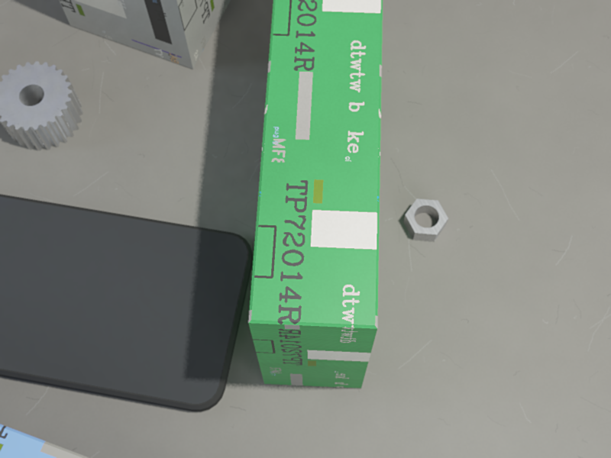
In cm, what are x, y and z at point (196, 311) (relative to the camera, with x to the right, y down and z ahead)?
(-4.5, 3.4, 34.1)

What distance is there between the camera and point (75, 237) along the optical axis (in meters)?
0.354

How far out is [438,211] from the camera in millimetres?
357

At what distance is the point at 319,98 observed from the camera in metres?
0.283

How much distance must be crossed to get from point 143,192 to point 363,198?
0.138 metres

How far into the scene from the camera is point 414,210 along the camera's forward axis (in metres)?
0.357

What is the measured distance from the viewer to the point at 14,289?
345mm

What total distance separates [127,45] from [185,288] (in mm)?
131

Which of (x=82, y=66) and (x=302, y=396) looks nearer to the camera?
(x=302, y=396)

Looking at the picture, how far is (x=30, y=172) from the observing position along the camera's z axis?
375 mm

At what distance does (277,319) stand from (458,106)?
178 mm

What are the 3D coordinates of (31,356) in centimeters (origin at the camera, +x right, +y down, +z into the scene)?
(-11.1, 5.2, 33.4)

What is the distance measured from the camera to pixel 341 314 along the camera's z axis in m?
0.253

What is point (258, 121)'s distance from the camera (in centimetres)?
38.4

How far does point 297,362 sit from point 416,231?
88mm

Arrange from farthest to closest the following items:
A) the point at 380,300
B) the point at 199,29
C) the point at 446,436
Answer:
the point at 199,29 > the point at 380,300 > the point at 446,436

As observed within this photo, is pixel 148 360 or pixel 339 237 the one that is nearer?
pixel 339 237
